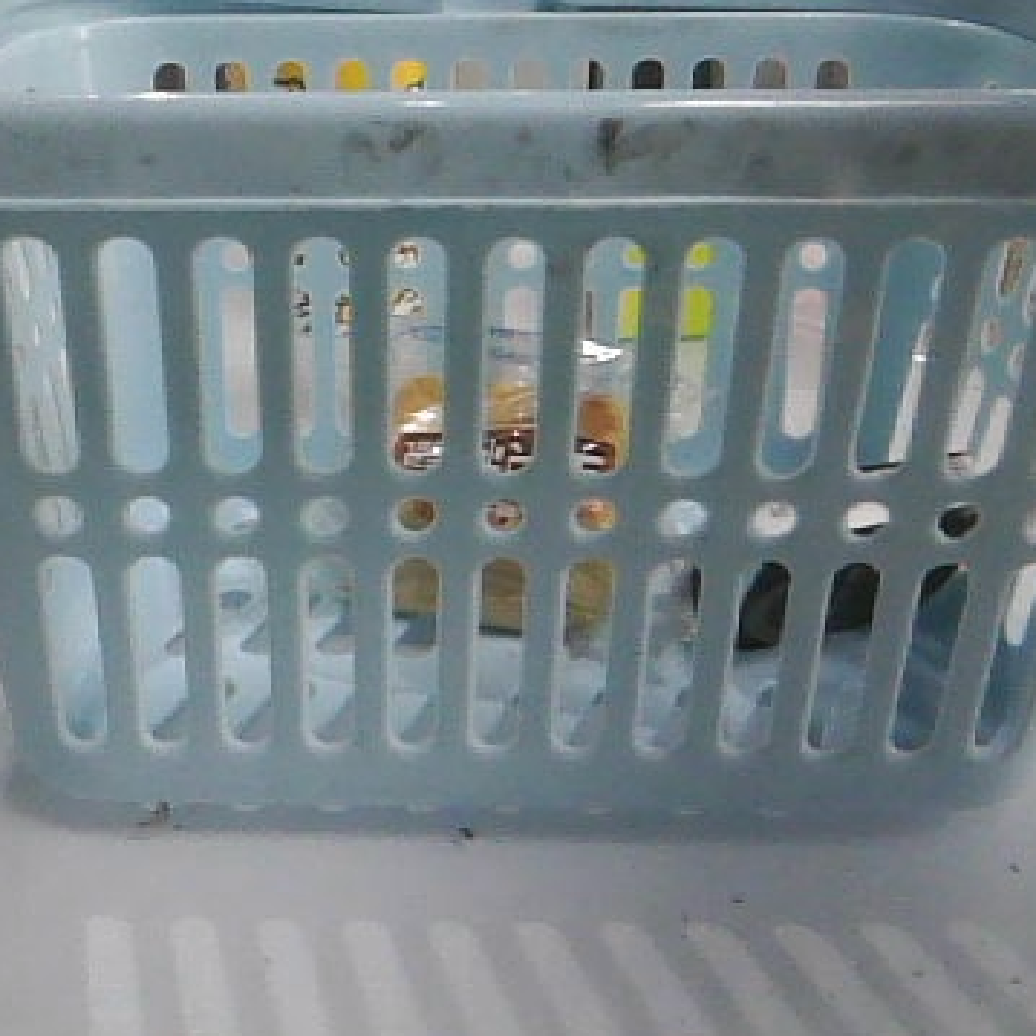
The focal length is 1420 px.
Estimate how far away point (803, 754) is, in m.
0.33
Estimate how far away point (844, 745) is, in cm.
32.9
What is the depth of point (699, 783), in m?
0.33
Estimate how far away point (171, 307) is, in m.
0.28
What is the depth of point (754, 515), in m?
0.30
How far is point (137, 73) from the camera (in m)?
0.45
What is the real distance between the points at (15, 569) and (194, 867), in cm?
8.4
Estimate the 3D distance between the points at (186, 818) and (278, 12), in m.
0.25
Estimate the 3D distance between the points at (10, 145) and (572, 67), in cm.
24.8
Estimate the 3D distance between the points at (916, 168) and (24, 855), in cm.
25.0
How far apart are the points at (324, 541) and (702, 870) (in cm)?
12.3
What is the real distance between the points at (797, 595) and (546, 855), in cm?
8.8
